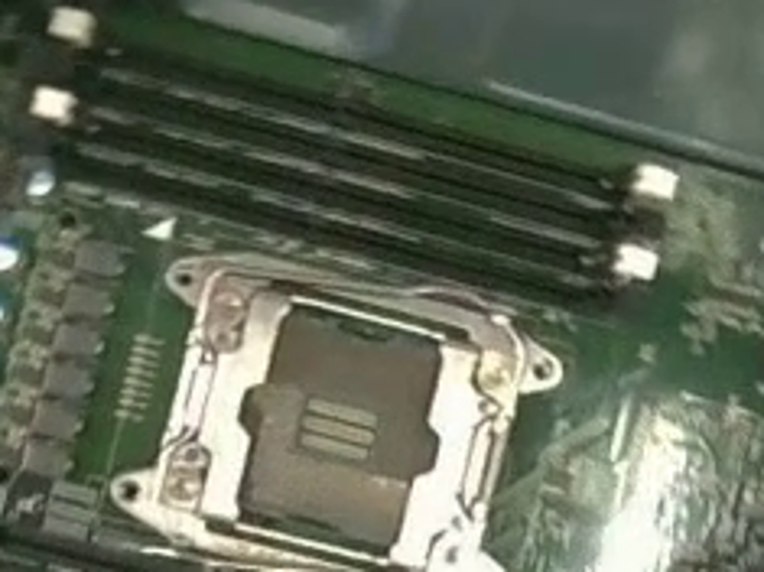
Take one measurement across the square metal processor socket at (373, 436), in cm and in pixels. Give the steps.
Real size ≈ 8.3 cm
Edges: (178, 392), (498, 465)
Size in pixels = sqrt((498 - 178)^2 + (465 - 392)^2) = 328 px
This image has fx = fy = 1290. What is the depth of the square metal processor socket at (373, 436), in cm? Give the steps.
Depth = focal length * real size / size in pixels = 1290 * 8.3 / 328 = 32.6 cm
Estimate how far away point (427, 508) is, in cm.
32.4
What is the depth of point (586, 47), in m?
0.286
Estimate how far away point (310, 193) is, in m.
0.326
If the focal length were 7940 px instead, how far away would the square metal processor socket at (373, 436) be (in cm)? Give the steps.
Depth = focal length * real size / size in pixels = 7940 * 8.3 / 328 = 200.9 cm
